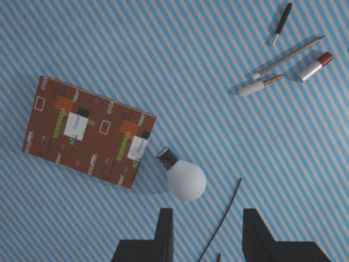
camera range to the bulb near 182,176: 32.3 cm
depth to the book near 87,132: 34.8 cm
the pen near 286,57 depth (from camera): 33.1 cm
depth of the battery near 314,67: 32.6 cm
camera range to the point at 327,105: 34.9 cm
